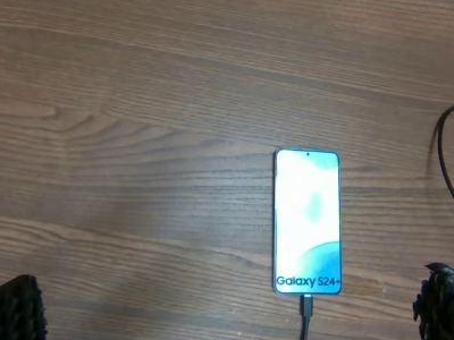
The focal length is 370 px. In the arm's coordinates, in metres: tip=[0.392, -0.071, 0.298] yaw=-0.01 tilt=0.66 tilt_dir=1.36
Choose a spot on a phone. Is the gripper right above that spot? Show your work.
Phone: at (308, 247)
Spot straight below the gripper: (173, 249)
Offset right in the image ≈ 0.143 m
Offset up in the image ≈ 0.003 m
Image right, in the arm's axes = (cos(yaw), sin(yaw)) = (cos(-0.01), sin(-0.01)) = (1.000, -0.010)
Image up, in the arm's axes = (-sin(yaw), cos(yaw)) = (0.010, 1.000)
Move = offset right * image right + offset up * image up = 0.143 * (1.000, -0.010) + 0.003 * (0.010, 1.000) = (0.143, 0.002) m
New position = tip + move = (0.392, -0.071) + (0.143, 0.002) = (0.535, -0.069) m
Distance to move = sqrt(0.143^2 + 0.002^2) = 0.143 m
Lined up (within 0.02 m)? 0.143 >= 0.02, so no
